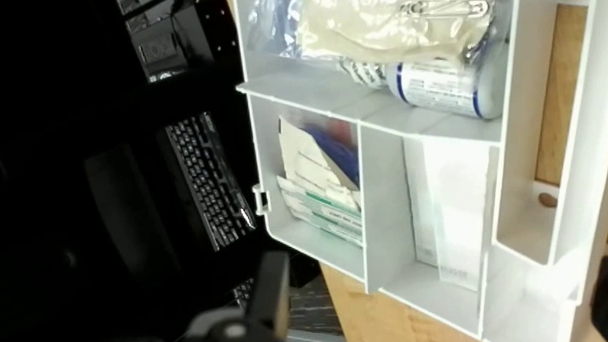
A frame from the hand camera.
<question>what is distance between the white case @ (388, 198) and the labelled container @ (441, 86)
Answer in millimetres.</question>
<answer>75 millimetres</answer>
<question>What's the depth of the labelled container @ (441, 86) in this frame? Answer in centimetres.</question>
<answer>23.8 centimetres</answer>
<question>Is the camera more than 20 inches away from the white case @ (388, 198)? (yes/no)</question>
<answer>no</answer>
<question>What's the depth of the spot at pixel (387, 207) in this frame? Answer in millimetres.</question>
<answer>293 millimetres</answer>
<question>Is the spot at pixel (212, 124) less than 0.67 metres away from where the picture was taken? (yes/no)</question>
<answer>no</answer>
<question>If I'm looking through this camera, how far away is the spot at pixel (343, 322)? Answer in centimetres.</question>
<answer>43.2 centimetres</answer>
